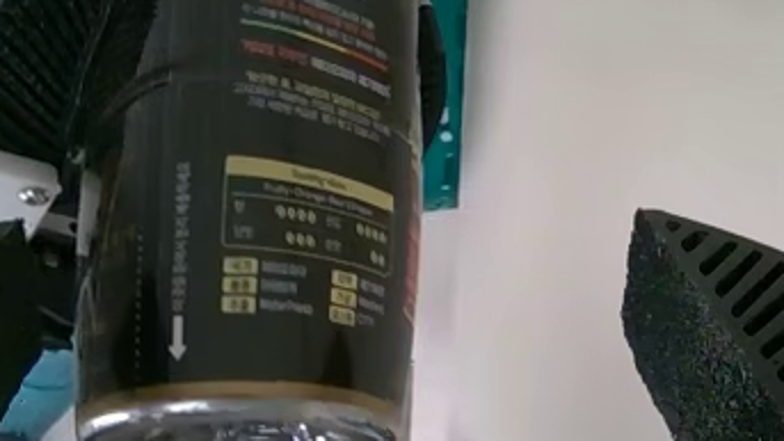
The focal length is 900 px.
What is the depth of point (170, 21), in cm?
16.8
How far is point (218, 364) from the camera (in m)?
0.146
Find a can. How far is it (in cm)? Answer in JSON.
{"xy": [252, 186], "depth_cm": 15.6}
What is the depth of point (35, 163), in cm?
22.9
